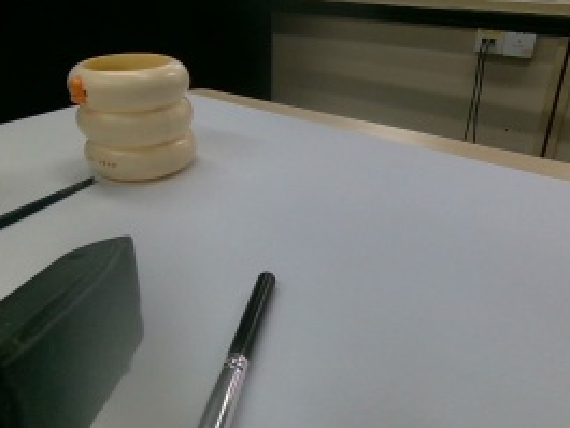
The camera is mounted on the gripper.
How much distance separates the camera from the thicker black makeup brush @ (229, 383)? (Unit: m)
roughly 0.219m
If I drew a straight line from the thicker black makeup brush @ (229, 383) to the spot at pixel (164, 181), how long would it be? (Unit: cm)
roughly 26.0cm
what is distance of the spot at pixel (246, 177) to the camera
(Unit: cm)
roughly 44.1cm
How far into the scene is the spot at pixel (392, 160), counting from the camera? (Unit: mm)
roughly 470mm
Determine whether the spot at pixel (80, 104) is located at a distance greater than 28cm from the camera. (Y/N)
Y
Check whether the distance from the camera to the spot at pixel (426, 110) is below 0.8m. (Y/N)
N
